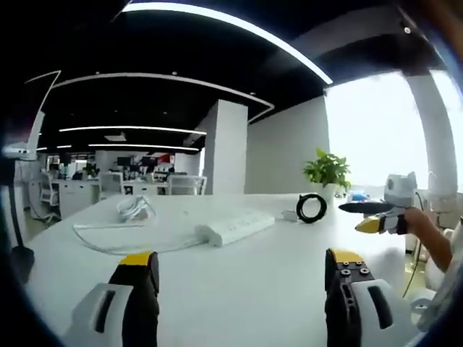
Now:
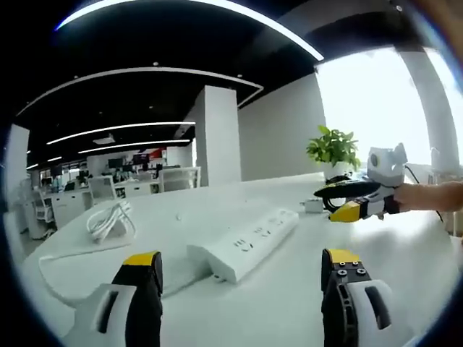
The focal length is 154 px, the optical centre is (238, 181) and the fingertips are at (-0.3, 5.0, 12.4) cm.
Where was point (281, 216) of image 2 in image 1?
[261, 217]
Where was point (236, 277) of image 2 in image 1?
[223, 242]
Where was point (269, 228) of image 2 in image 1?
[249, 222]
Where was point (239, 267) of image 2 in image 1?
[225, 236]
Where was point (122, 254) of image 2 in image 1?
[145, 229]
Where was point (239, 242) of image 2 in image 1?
[228, 225]
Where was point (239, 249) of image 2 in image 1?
[227, 228]
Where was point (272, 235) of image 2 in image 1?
[250, 226]
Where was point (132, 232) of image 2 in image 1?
[152, 217]
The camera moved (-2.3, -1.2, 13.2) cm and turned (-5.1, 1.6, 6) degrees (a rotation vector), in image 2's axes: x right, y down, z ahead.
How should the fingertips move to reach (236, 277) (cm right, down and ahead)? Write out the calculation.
Match in image 1: (223, 242)
Lens distortion: too large to triangulate
Estimated depth ≈ 14.1 cm
Right of the camera ≈ -0.2 cm
Down from the camera ≈ 10.2 cm
From the fingertips = (right, down, depth) − fingertips = (-0.2, 10.2, 14.1) − (-0.3, 5.0, 12.4) = (0.1, 5.2, 1.7) cm
Would the fingertips close on that exact spot? no
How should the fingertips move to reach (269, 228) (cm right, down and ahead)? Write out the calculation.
Match in image 1: (249, 222)
Lens distortion: small
Without the rotation = (249, 222) rotated by (5.1, -1.6, -6) degrees = (248, 206)
Parallax in y = 206 − 228 = -22 px
Pixels from centre = 206 − 181 = 25 px
Depth = (focal length × move down − pixels from centre × move ahead) / parallax = (154 × (-1.2) − 25 × 13.2) / (-22) = (-184.8 − 330) / (-22) = -514.8 / (-22) = 23.4 cm
Right of the camera ≈ 5.0 cm
Down from the camera ≈ 7.6 cm
From the fingertips = (right, down, depth) − fingertips = (5.0, 7.6, 23.4) − (-0.3, 5.0, 12.4) = (5.3, 2.6, 11.0) cm
Would the fingertips close on that exact spot? no
